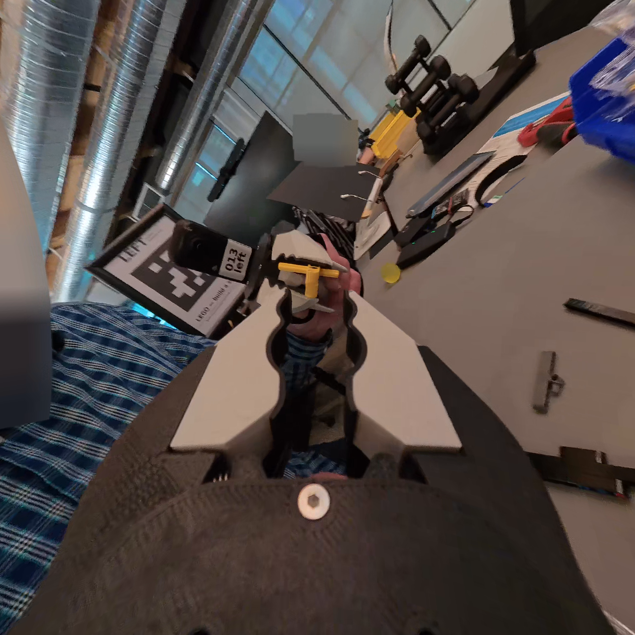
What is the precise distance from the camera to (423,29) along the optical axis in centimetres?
355.7

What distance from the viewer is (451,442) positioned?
0.064 meters

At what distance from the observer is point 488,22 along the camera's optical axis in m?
3.404

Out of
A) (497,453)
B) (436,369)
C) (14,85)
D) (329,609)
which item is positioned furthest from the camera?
(14,85)

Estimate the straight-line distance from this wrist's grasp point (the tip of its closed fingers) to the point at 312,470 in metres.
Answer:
0.319

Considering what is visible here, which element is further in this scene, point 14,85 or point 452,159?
point 14,85

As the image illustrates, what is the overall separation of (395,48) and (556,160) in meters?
4.872

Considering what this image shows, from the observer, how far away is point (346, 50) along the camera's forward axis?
375.4 centimetres

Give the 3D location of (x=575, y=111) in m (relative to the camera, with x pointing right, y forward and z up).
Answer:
(0.299, 0.309, 0.238)

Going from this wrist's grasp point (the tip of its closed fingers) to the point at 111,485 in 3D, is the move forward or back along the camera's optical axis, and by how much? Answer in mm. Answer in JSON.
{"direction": "back", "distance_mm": 98}

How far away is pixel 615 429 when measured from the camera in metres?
0.178

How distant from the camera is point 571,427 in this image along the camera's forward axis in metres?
0.197

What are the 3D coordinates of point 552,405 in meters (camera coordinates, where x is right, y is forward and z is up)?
(0.188, 0.213, -0.070)

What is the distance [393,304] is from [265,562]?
50.2cm

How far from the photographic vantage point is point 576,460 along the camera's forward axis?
177 mm

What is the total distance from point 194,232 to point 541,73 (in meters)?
0.945

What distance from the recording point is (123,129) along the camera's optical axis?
2753mm

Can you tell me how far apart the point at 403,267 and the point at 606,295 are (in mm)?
388

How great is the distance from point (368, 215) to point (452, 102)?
0.422 meters

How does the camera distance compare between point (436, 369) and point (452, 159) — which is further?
point (452, 159)

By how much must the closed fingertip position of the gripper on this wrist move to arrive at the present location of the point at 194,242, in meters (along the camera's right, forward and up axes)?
(-0.118, 0.103, 0.057)

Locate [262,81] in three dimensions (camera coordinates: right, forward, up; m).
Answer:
(-0.823, 4.004, 3.551)

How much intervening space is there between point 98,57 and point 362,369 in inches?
165.32

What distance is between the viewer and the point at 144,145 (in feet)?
12.739

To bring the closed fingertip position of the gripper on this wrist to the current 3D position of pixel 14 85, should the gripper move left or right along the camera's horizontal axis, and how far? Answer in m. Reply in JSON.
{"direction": "left", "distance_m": 2.107}

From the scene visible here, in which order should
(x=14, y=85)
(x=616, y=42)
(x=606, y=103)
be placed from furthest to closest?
(x=14, y=85)
(x=606, y=103)
(x=616, y=42)

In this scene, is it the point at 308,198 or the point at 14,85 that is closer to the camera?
the point at 308,198
